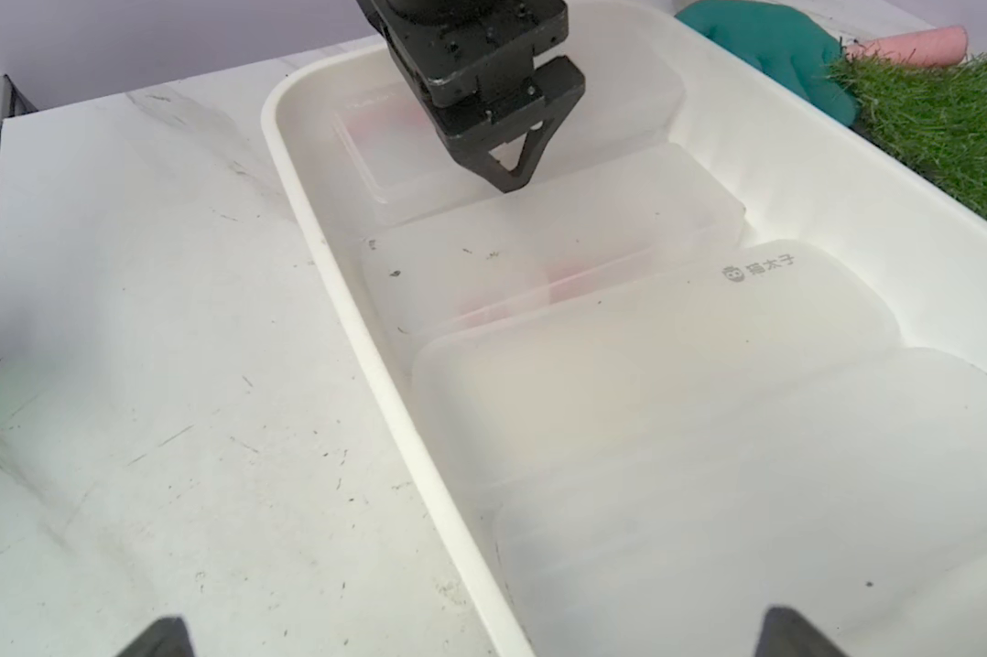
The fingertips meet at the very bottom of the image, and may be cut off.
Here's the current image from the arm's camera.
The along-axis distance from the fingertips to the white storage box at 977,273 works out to 0.169 m.
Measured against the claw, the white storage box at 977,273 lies right.
